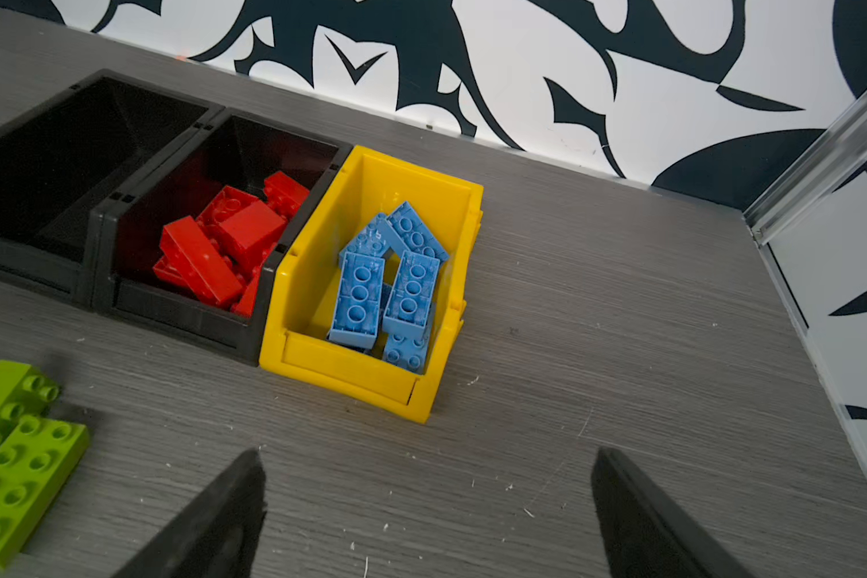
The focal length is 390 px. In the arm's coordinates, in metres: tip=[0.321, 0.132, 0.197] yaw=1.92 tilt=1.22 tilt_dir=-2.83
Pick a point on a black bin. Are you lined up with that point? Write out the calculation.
Black bin: at (248, 147)
Where the gripper would land, going straight down: (393, 567)
Offset right in the image ≈ -0.158 m
Offset up in the image ≈ 0.285 m
Image right, in the arm's axes = (cos(yaw), sin(yaw)) = (cos(1.92), sin(1.92)) = (-0.342, 0.940)
Image up, in the arm's axes = (-sin(yaw), cos(yaw)) = (-0.940, -0.342)
Move = offset right × image right + offset up × image up = -0.158 × (-0.342, 0.940) + 0.285 × (-0.940, -0.342) = (-0.214, -0.246) m
Target = tip + move = (0.321, 0.132) + (-0.214, -0.246) = (0.107, -0.114) m
Length of the move = √((-0.214)² + (-0.246)²) = 0.326 m
Lined up (within 0.02 m)? 0.326 ≥ 0.02, so no
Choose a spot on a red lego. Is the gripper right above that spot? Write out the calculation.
Red lego: at (286, 195)
Where the gripper would land, going straight down: (393, 567)
Offset right in the image ≈ -0.117 m
Offset up in the image ≈ 0.249 m
Image right, in the arm's axes = (cos(yaw), sin(yaw)) = (cos(1.92), sin(1.92)) = (-0.342, 0.940)
Image up, in the arm's axes = (-sin(yaw), cos(yaw)) = (-0.940, -0.342)
Move = offset right × image right + offset up × image up = -0.117 × (-0.342, 0.940) + 0.249 × (-0.940, -0.342) = (-0.194, -0.195) m
Target = tip + move = (0.321, 0.132) + (-0.194, -0.195) = (0.127, -0.063) m
Length of the move = √((-0.194)² + (-0.195)²) = 0.275 m
Lined up (within 0.02 m)? 0.275 ≥ 0.02, so no
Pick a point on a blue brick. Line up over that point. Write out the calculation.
Blue brick: at (355, 322)
Where the gripper would land, going straight down: (393, 567)
Offset right in the image ≈ -0.037 m
Offset up in the image ≈ 0.122 m
Image right, in the arm's axes = (cos(yaw), sin(yaw)) = (cos(1.92), sin(1.92)) = (-0.342, 0.940)
Image up, in the arm's axes = (-sin(yaw), cos(yaw)) = (-0.940, -0.342)
Move = offset right × image right + offset up × image up = -0.037 × (-0.342, 0.940) + 0.122 × (-0.940, -0.342) = (-0.102, -0.077) m
Target = tip + move = (0.321, 0.132) + (-0.102, -0.077) = (0.219, 0.055) m
Length of the move = √((-0.102)² + (-0.077)²) = 0.128 m
Lined up already (within 0.02 m)? 0.128 ≥ 0.02, so no
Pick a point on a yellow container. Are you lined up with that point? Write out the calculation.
Yellow container: at (378, 181)
Where the gripper would land, going straight down: (393, 567)
Offset right in the image ≈ -0.033 m
Offset up in the image ≈ 0.251 m
Image right, in the arm's axes = (cos(yaw), sin(yaw)) = (cos(1.92), sin(1.92)) = (-0.342, 0.940)
Image up, in the arm's axes = (-sin(yaw), cos(yaw)) = (-0.940, -0.342)
Move = offset right × image right + offset up × image up = -0.033 × (-0.342, 0.940) + 0.251 × (-0.940, -0.342) = (-0.225, -0.117) m
Target = tip + move = (0.321, 0.132) + (-0.225, -0.117) = (0.096, 0.015) m
Length of the move = √((-0.225)² + (-0.117)²) = 0.254 m
Lined up (within 0.02 m)? 0.254 ≥ 0.02, so no
